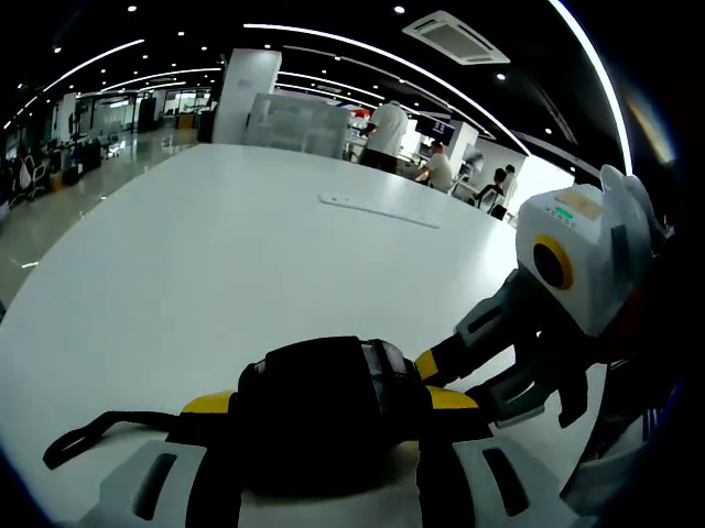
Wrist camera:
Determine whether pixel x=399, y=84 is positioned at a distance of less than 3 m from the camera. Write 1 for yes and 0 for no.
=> 0
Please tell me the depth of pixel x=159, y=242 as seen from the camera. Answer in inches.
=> 8.4 in
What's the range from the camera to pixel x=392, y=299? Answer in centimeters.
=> 25.5 cm
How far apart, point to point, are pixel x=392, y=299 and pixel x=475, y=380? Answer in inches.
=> 5.0 in
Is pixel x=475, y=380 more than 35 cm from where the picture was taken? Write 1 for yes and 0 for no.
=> 0
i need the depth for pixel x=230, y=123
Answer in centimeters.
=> 347.1 cm
